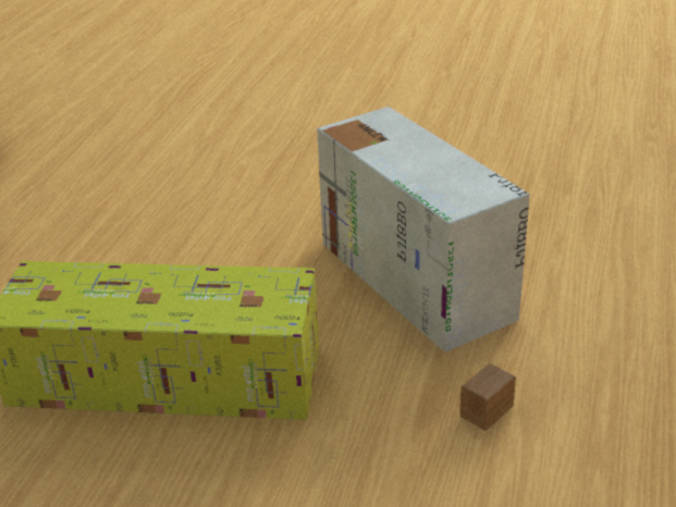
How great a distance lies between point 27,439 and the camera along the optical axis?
0.584 metres

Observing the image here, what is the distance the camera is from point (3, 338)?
0.576 meters

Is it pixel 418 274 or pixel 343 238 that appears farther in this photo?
pixel 343 238

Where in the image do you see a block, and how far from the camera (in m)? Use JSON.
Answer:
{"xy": [487, 396], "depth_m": 0.567}

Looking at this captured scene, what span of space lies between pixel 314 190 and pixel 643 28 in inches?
19.42

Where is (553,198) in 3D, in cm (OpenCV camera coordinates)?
(17.5, -4.5, 79.8)

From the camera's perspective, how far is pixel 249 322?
56.6 centimetres

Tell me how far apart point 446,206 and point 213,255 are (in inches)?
8.68

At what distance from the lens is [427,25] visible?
1.132 metres

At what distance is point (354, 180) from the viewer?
672mm

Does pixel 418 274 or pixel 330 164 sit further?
pixel 330 164

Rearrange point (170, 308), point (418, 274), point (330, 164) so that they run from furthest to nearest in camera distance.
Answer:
1. point (330, 164)
2. point (418, 274)
3. point (170, 308)

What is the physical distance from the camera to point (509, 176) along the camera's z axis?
0.830m

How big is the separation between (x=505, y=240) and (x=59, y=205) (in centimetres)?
39.9

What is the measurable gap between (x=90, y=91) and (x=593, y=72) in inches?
20.55

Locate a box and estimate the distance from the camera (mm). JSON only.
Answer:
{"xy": [423, 225], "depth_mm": 610}

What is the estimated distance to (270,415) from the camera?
591 millimetres

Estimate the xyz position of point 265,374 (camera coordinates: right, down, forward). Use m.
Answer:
(-0.043, 0.072, 0.573)

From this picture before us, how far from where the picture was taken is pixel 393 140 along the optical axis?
0.675m
